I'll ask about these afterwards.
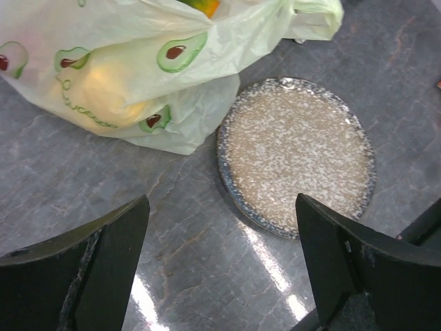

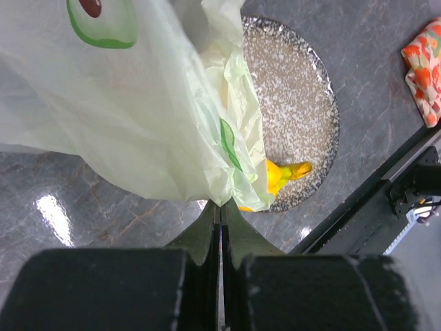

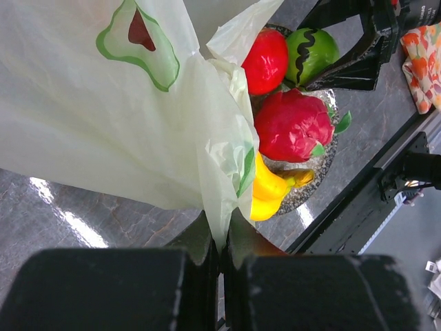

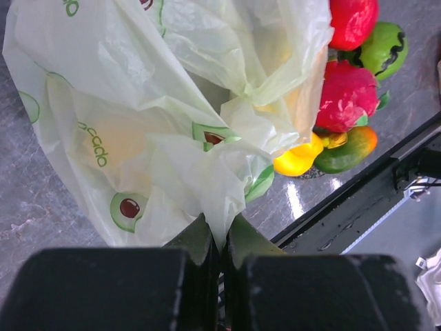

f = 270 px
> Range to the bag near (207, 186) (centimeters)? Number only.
11.2
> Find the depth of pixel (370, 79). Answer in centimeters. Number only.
34.1
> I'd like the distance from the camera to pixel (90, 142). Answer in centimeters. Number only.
22.6
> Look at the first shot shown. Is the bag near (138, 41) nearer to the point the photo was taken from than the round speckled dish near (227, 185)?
yes
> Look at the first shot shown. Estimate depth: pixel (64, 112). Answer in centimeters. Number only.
32.5
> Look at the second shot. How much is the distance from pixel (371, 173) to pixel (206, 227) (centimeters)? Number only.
51.2
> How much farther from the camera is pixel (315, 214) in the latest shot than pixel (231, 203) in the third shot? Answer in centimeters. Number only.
40.4
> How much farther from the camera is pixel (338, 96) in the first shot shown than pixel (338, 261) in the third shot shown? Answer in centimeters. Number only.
47.2
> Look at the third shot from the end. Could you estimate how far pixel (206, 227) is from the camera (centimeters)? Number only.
9.8
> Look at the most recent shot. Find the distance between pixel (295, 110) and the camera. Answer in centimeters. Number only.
29.6
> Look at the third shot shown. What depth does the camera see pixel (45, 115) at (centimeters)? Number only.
19.5
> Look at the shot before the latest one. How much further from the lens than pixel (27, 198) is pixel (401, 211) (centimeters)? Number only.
36.9
